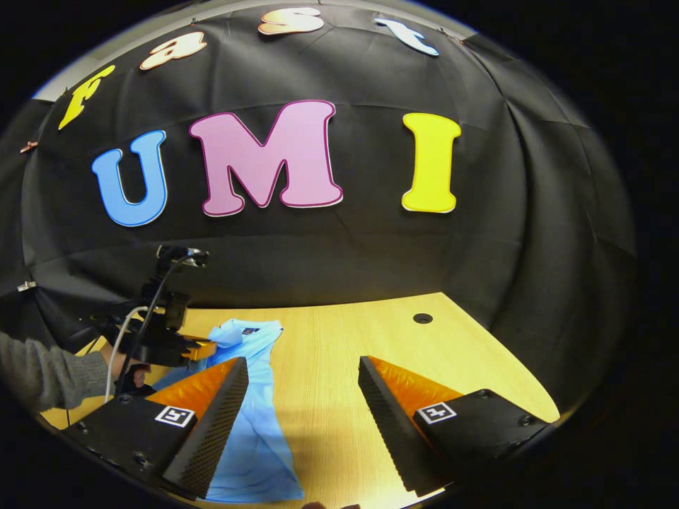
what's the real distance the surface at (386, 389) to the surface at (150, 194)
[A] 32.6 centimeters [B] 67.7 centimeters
B
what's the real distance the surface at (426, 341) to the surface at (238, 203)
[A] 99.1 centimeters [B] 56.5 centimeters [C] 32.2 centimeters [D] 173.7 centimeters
B
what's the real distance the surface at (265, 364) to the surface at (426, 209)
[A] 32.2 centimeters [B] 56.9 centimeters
B
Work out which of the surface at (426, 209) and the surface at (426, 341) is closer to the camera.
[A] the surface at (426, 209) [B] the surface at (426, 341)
B
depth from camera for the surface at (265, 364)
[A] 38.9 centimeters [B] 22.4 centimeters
A
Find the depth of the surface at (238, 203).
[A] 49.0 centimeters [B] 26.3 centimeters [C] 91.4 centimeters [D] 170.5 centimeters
A
